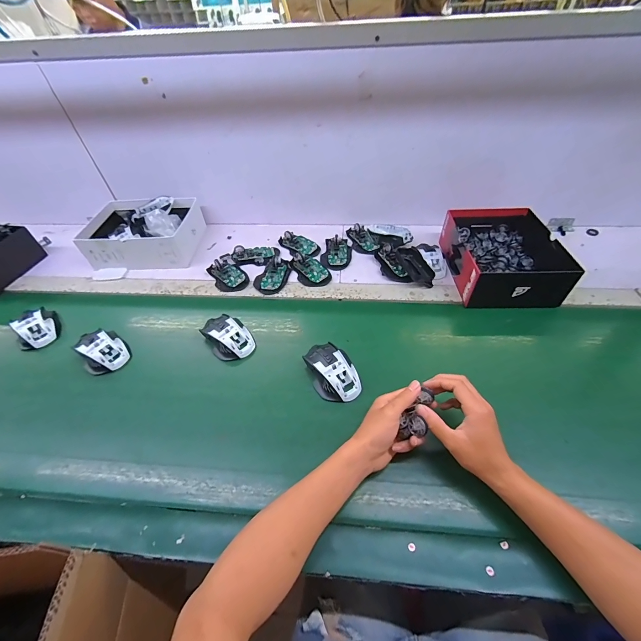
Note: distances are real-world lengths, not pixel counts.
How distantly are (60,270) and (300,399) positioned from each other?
716mm

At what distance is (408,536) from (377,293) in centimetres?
42.9

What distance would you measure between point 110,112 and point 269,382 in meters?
0.73

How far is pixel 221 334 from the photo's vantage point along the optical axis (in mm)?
557

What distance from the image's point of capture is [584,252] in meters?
0.73

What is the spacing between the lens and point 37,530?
0.39 meters

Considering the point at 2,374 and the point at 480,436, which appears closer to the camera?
the point at 480,436

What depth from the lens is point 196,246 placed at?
31.56 inches

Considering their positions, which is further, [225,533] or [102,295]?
[102,295]

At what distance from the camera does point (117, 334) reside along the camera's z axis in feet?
1.95

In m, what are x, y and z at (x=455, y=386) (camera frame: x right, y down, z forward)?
(0.176, 0.086, 0.400)

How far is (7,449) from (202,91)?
0.75m

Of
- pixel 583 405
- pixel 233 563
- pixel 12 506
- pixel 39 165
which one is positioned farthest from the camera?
pixel 39 165

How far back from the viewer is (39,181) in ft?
3.29

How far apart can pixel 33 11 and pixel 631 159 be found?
80.38 inches

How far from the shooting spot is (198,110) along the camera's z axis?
2.240 ft

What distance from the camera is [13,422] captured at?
50.2cm

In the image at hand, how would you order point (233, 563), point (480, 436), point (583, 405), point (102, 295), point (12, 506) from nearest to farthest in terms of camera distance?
point (233, 563)
point (480, 436)
point (12, 506)
point (583, 405)
point (102, 295)

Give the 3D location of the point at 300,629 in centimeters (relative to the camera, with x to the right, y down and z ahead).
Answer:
(-2.9, 45.4, 44.9)

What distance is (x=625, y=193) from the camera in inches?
30.66

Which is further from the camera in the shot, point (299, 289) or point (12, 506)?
point (299, 289)

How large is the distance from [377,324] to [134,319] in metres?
0.50

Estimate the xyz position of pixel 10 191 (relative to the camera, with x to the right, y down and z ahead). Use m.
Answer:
(-0.983, -0.409, 0.969)
